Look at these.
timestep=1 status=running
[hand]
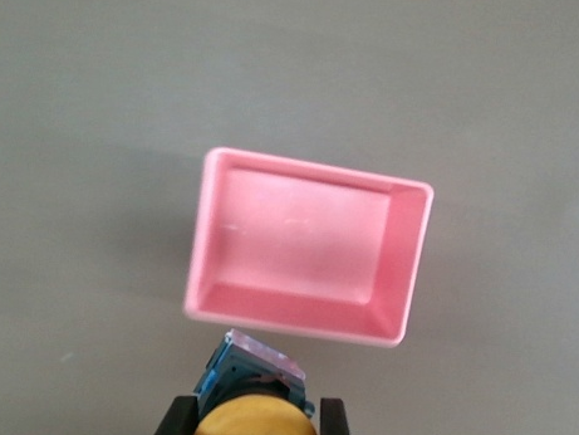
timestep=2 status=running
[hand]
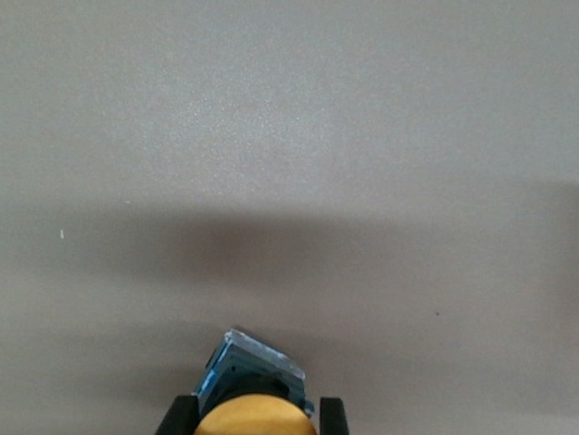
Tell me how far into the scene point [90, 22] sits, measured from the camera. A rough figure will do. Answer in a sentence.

Looking through the camera, point [90, 22] is about 207 mm away.

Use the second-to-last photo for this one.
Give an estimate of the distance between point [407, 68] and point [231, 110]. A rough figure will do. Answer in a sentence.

A straight line from point [407, 68] to point [231, 110] would be 136 mm long.

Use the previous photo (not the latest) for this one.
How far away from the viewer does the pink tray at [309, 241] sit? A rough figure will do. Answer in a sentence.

From where the picture was taken, the pink tray at [309, 241] is about 378 mm away.

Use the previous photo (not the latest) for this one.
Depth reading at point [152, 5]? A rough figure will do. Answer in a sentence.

Point [152, 5] is at a depth of 360 mm.

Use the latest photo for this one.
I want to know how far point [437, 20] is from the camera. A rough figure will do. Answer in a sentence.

From the lens, point [437, 20] is about 215 mm away.

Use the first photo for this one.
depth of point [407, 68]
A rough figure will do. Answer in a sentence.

The camera is separated from point [407, 68] by 374 mm.

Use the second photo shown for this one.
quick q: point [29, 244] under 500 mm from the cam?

yes

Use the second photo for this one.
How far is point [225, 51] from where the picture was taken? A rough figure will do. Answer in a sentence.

The distance from the camera to point [225, 51] comes out to 210 mm.

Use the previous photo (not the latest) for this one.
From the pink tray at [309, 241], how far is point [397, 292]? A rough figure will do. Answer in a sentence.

The pink tray at [309, 241] and point [397, 292] are 81 mm apart.

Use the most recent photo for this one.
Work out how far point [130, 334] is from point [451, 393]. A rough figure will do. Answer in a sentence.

In the real scene, point [130, 334] and point [451, 393] are separated by 152 mm, point to point.

